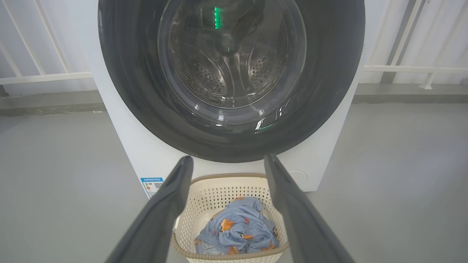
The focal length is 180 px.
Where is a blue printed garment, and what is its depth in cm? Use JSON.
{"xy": [239, 232], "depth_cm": 41.9}
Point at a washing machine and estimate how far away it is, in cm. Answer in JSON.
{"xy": [264, 102], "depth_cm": 44.3}
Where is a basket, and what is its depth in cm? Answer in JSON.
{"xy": [215, 190], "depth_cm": 54.2}
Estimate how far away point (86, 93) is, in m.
1.169
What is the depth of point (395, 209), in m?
0.556
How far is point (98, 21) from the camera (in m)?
0.287
